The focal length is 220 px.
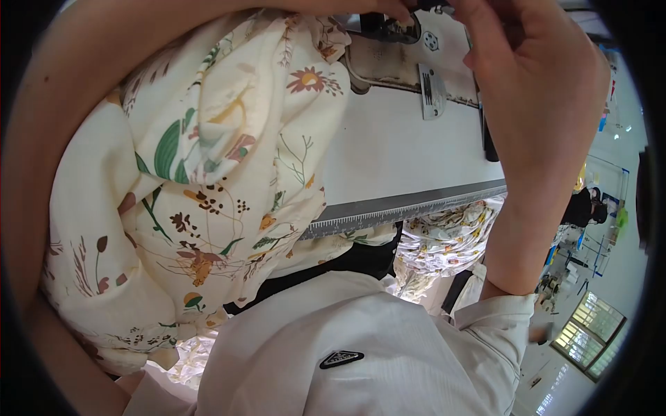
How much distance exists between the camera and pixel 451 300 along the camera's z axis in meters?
1.770

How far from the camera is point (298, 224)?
160 millimetres

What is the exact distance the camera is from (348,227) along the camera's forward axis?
0.213 metres

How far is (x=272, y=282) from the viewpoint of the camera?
0.981ft

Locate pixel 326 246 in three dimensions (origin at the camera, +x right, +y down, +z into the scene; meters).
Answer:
(-0.010, 0.063, 0.344)

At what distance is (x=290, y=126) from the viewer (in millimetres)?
110

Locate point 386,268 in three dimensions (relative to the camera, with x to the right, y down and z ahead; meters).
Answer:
(0.109, 0.124, 0.418)

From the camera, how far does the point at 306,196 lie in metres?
0.130

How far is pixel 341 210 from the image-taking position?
0.198 m

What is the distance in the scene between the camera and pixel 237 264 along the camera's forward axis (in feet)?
0.364

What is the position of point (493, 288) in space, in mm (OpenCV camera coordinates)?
(223, 113, 220)

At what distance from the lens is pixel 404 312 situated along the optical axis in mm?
271
